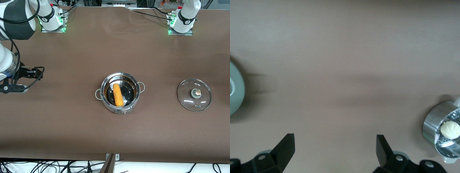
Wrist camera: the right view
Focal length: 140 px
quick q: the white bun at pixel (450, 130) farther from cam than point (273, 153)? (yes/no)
Yes
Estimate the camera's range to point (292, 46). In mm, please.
~487 millimeters
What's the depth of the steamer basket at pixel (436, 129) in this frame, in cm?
~54.4 centimeters
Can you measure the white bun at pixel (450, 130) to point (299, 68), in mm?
~682 millimeters
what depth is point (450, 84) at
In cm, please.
~59.3 centimeters
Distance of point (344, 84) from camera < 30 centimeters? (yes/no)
No
